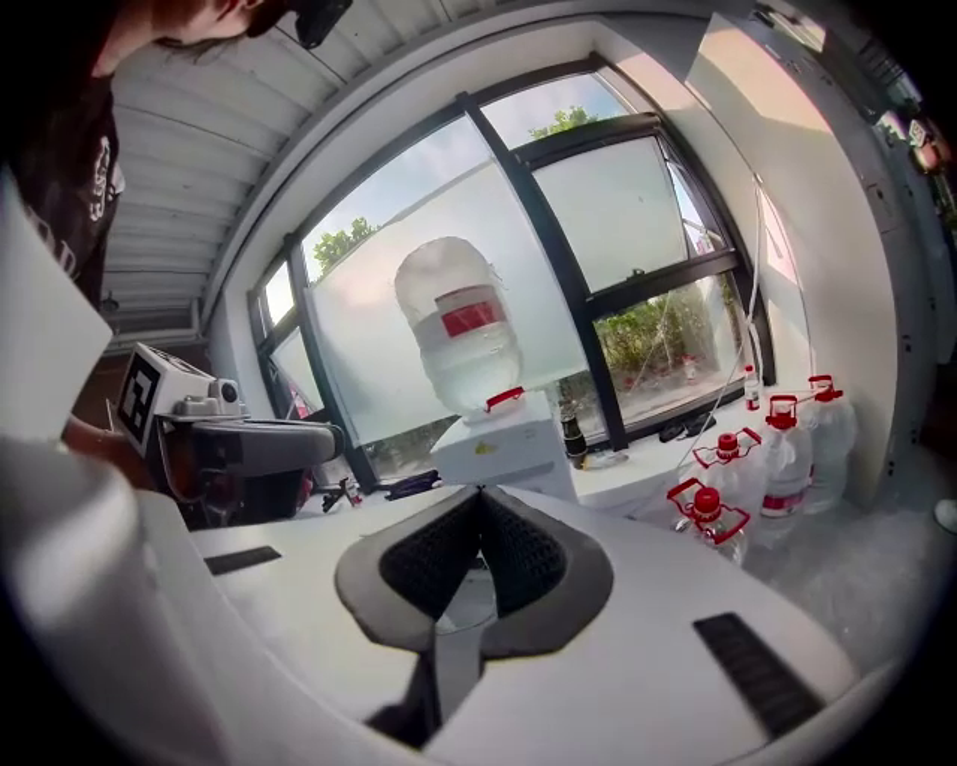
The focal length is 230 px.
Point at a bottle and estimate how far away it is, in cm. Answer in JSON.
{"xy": [446, 287], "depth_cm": 50.3}
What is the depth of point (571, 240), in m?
0.952
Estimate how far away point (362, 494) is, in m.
1.444
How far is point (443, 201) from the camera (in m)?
1.075
